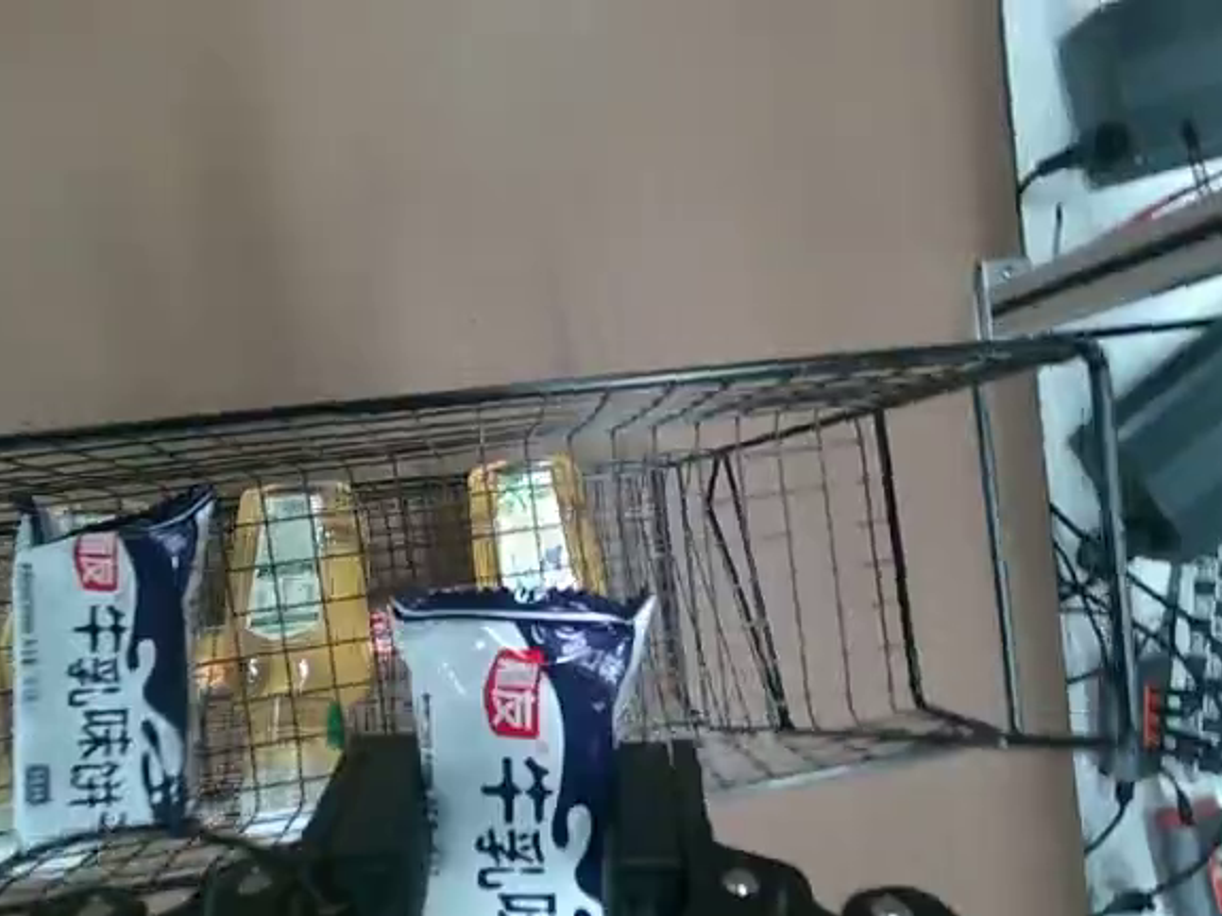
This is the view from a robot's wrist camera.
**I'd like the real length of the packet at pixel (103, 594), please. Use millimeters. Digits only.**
79

